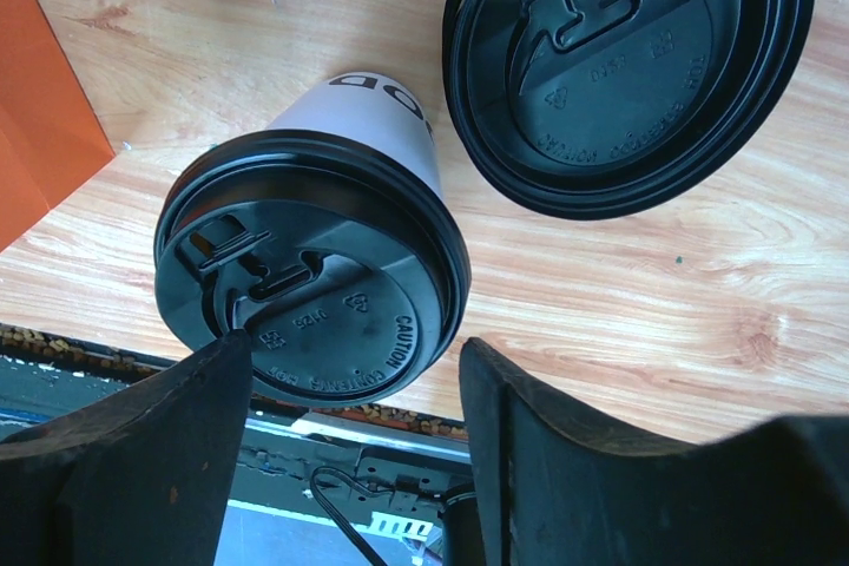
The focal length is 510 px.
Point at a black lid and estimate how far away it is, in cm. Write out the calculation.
Position in the image: (610, 93)
Opposite edges: (449, 109), (770, 109)
Size in pixels = 770 − 449 = 321 px
Actual size ≈ 8.9 cm
Depth = focal length × actual size ÷ size in pixels = 510 × 8.9 ÷ 321 = 14.1 cm
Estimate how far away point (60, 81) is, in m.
0.218
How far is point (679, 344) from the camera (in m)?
0.283
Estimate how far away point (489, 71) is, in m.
0.146
